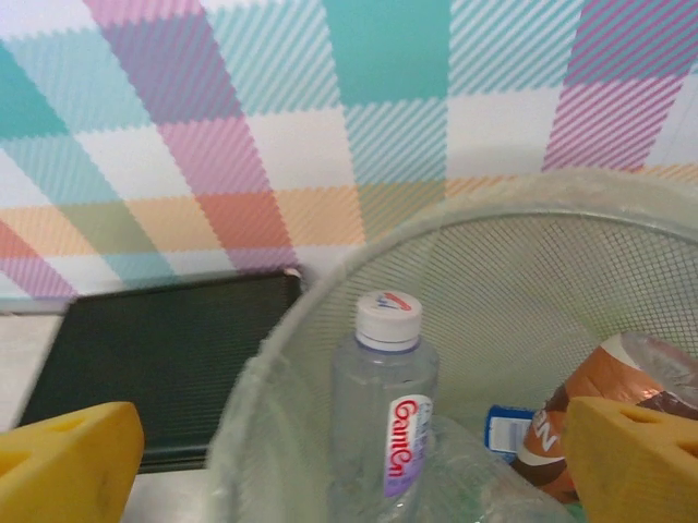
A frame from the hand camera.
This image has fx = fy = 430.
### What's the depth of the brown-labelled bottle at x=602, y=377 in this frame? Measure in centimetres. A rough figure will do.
22 cm.

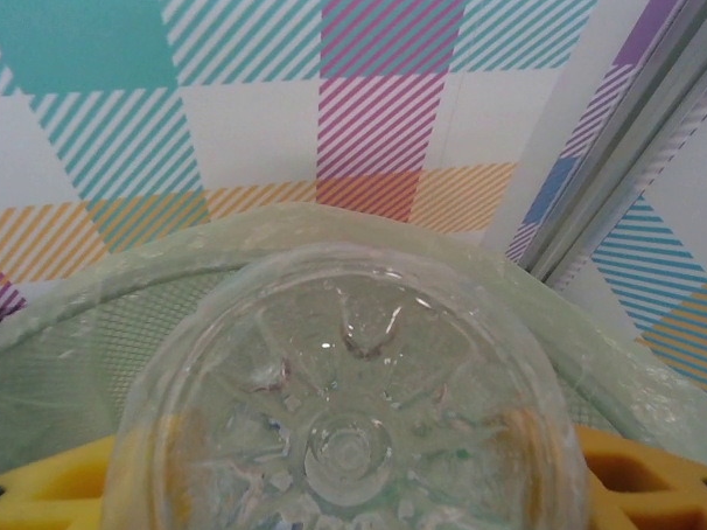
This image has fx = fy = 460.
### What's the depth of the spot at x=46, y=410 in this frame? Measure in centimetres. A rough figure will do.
16 cm.

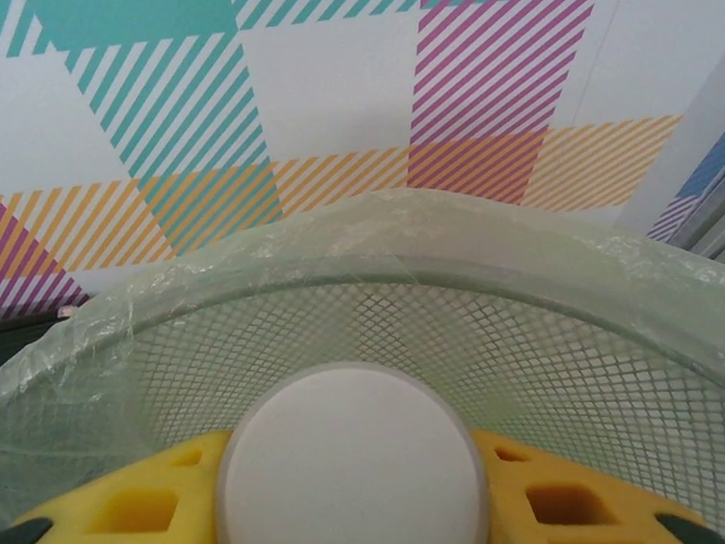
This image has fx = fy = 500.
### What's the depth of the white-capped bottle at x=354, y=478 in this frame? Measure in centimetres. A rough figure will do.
7 cm.

